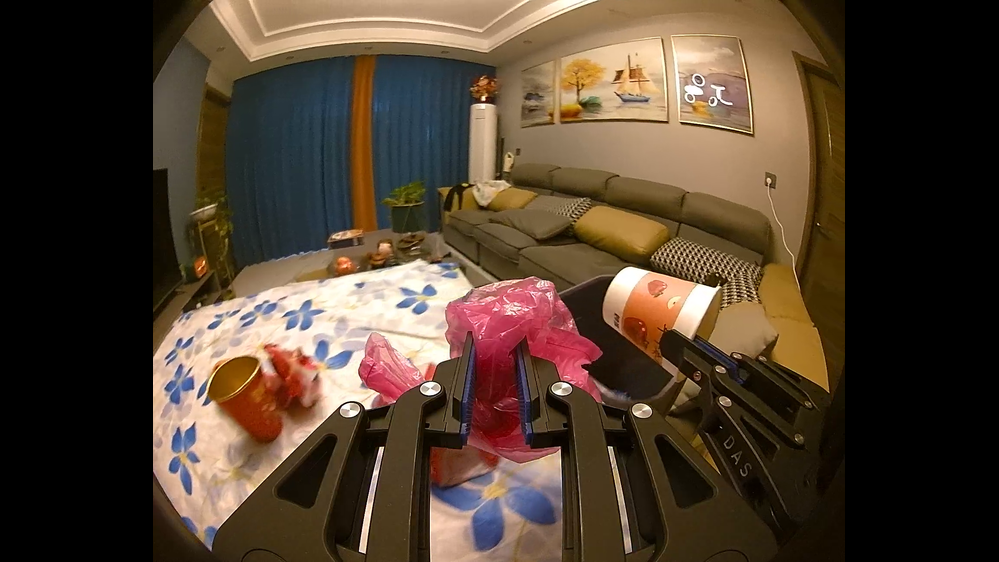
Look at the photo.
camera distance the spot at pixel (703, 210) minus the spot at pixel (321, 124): -3 feet
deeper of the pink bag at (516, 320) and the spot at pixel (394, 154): the spot at pixel (394, 154)
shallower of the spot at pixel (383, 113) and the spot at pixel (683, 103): the spot at pixel (683, 103)
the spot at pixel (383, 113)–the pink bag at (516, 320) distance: 11 feet
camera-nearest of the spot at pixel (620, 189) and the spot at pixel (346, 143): the spot at pixel (620, 189)
